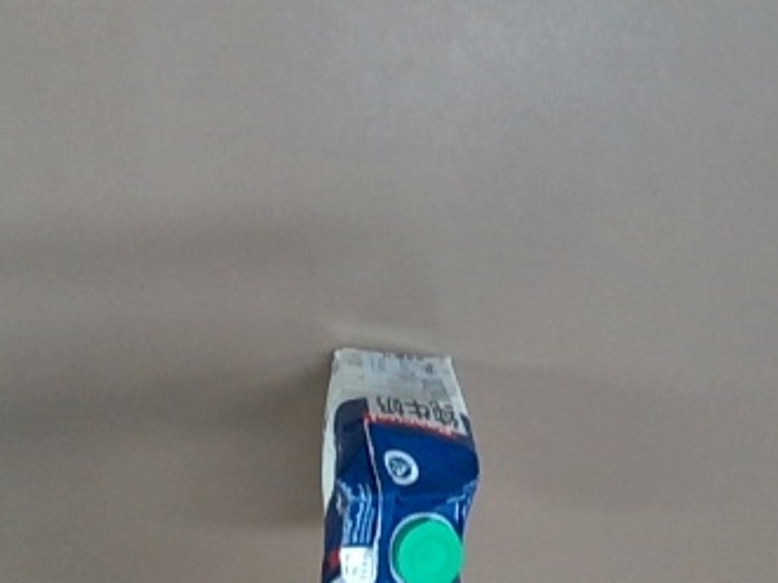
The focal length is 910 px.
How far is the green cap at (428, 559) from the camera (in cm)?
41.5
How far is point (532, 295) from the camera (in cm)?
58.4
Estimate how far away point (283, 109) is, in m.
0.561
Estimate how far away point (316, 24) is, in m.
0.553
